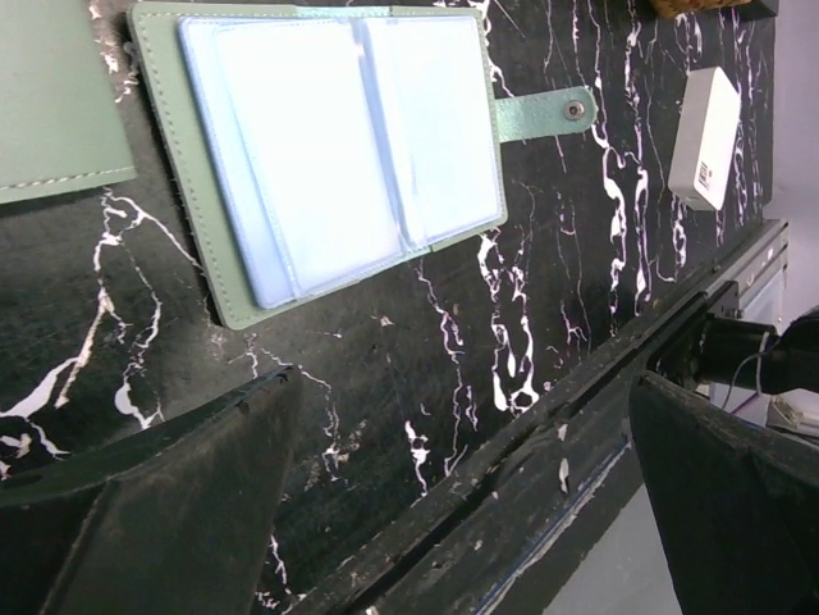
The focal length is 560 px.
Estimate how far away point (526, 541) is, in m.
0.364
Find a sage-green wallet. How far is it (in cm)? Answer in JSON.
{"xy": [32, 128], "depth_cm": 12.8}
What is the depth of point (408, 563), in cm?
28.7
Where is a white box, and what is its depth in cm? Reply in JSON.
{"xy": [699, 160], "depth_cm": 43.8}
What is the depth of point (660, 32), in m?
0.408
